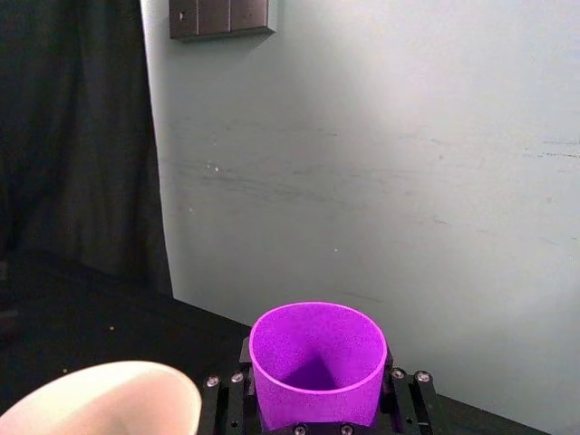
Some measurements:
Query: Point <327, 47> — depth? Give it in millimetres.
Result: 693
Query: Report the depth value at point <236, 131>. Give it in millimetres.
Result: 828
Query: Could you check which is nearer to the camera, point <138, 153> or point <192, 341>?
Result: point <192, 341>
Query: What's the camera's distance to point <15, 278>? Give it in millimetres.
Result: 631
